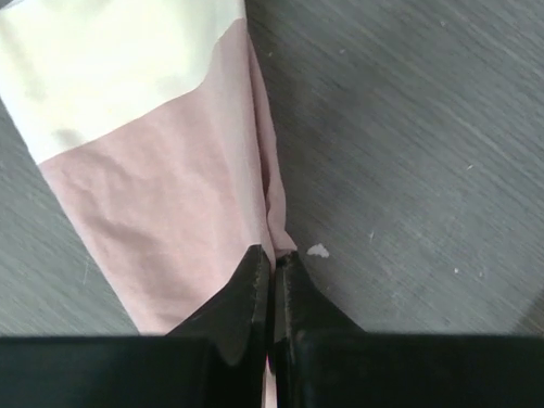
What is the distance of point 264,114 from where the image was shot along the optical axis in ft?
0.637

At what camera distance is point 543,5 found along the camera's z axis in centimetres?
19.9

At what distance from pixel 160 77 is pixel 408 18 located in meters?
0.116

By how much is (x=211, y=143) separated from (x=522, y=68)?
14.4 cm

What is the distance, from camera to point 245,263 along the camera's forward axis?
0.127 meters

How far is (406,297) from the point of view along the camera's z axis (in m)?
0.234

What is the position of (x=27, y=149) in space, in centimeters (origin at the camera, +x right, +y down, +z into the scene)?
(-12.5, -2.8, 24.2)

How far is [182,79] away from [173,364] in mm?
199

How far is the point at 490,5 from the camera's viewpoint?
20.1 cm

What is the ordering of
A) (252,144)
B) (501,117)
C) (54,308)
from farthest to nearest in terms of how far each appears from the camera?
(54,308) > (501,117) > (252,144)

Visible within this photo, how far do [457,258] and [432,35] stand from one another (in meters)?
0.106

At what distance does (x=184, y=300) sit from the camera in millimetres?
239

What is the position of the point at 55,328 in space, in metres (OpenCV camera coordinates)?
(-0.120, 0.069, 0.263)

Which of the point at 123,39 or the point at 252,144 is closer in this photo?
the point at 252,144

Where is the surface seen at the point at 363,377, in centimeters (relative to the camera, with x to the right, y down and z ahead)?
(0.6, 1.2, 3.3)

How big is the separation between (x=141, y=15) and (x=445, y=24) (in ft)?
0.451

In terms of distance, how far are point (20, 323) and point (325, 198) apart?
0.607ft

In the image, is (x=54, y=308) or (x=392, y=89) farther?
(x=54, y=308)

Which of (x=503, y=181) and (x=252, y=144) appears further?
(x=503, y=181)

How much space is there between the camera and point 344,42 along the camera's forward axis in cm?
21.2

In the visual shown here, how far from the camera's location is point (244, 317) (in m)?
0.088

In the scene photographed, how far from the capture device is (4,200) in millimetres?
250

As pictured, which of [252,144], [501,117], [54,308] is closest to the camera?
[252,144]
